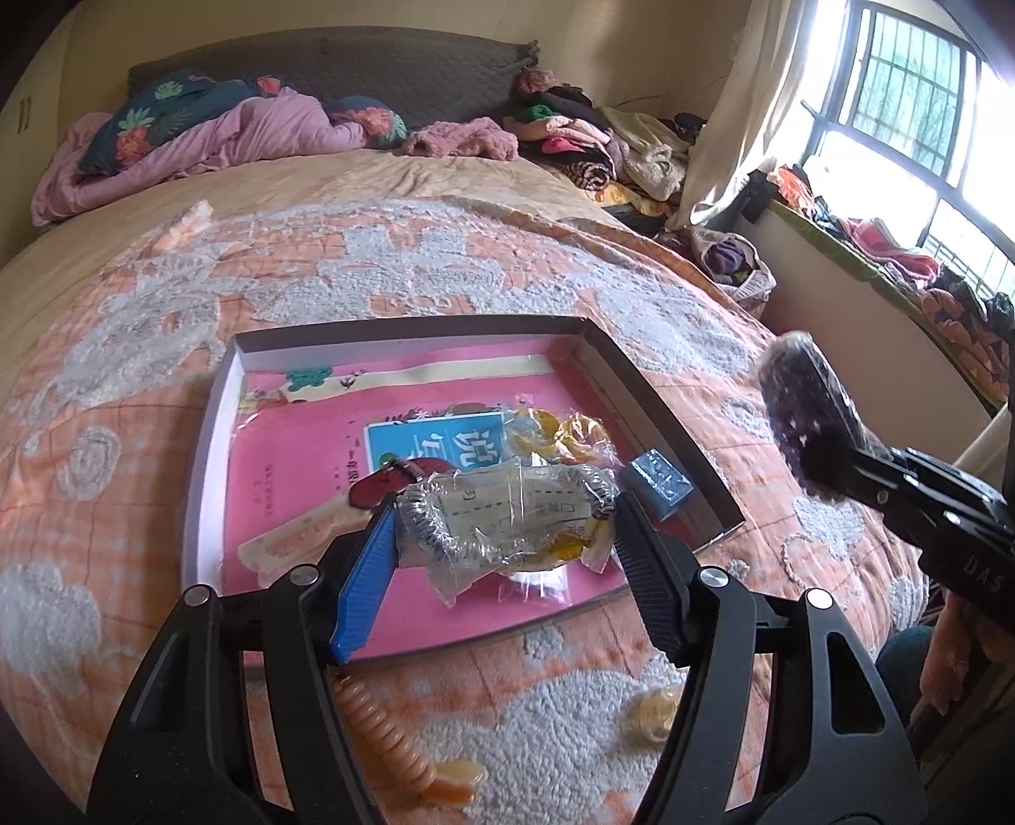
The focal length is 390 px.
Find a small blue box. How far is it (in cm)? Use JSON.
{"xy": [653, 480], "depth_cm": 22.9}
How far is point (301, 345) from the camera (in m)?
0.262
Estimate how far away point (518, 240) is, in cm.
58.1
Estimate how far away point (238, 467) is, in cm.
19.7
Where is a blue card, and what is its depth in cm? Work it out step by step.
Location: (470, 442)
Edges: (367, 450), (503, 438)
Apparent size = √((503 − 367)² + (450 − 438)²) = 137 px
Physical size ≈ 8.9 cm
Depth = focal length × physical size / apparent size = 390 × 8.9 / 137 = 25.3 cm
